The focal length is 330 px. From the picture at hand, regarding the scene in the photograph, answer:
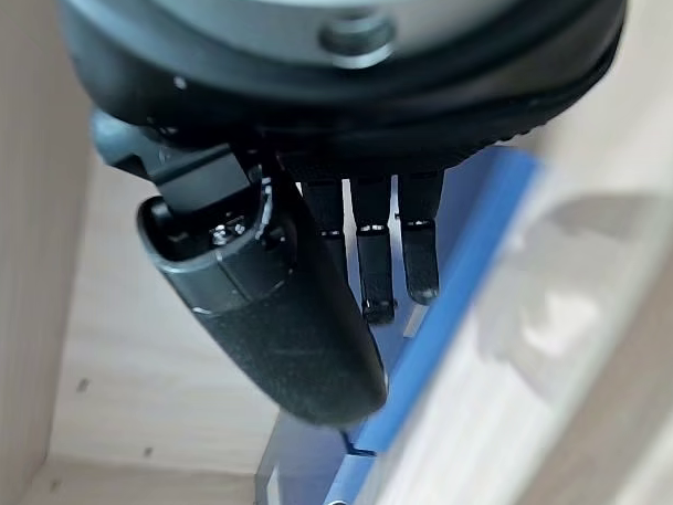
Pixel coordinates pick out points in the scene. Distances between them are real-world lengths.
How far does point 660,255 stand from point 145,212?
23.1cm

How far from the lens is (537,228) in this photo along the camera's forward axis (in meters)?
0.238

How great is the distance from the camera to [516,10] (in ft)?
0.154

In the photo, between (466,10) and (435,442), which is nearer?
(466,10)

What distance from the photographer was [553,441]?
19.7 centimetres

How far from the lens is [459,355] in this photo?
0.271m

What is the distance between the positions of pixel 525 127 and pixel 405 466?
307 millimetres

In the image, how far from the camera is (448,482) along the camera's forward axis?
9.73 inches

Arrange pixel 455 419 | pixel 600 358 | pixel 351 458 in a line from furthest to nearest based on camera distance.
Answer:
1. pixel 351 458
2. pixel 455 419
3. pixel 600 358

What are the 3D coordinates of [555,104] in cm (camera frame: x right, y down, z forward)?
(4.1, -2.8, 6.4)

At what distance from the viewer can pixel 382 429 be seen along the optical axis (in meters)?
0.293

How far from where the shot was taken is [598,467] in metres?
0.180

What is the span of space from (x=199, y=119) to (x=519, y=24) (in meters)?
0.048

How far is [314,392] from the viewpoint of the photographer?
7.1 centimetres

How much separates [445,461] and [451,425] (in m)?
0.026

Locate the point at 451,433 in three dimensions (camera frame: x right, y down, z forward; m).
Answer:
(0.089, 0.140, 0.257)

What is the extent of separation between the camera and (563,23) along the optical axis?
0.049 m

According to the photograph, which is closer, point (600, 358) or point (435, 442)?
point (600, 358)

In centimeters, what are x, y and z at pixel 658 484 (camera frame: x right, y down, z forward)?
(15.9, 11.5, 16.1)

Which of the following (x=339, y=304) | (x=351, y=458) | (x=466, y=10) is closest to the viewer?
(x=466, y=10)

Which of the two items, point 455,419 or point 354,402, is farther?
point 455,419

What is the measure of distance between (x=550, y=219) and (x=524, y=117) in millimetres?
200
